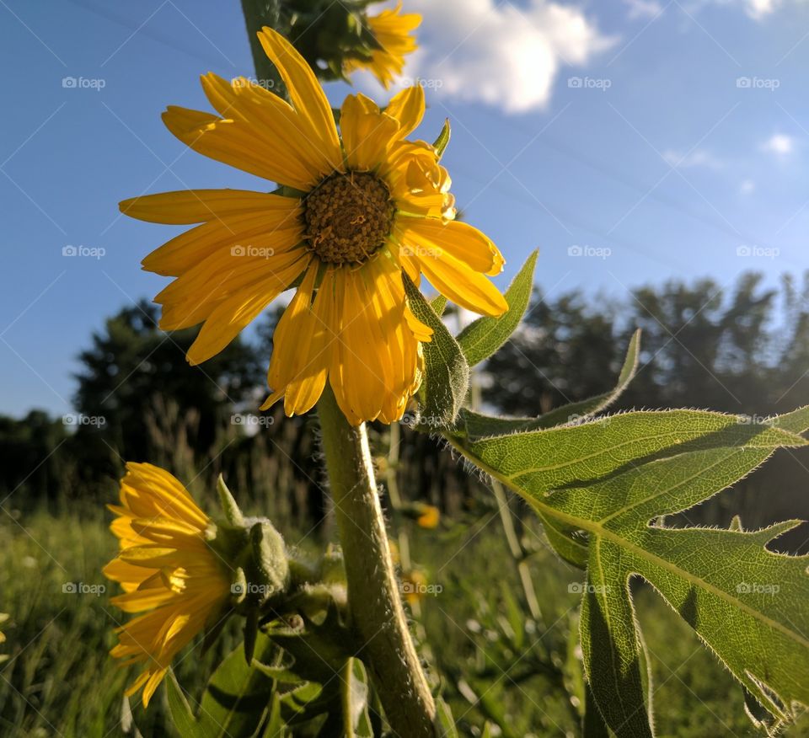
- depth reading for the sunflower near [316, 237]: 24.3 centimeters.
- the flower disc florets camera depth: 23.9 centimeters.
- lens-to-surface at [463, 263] distance: 22.6 centimeters.
- the green leaf near [558, 414] z distance from camera: 23.7 centimeters.
- true distance the sunflower near [316, 237] to the flower disc florets near [348, 217]: 1.0 centimeters.
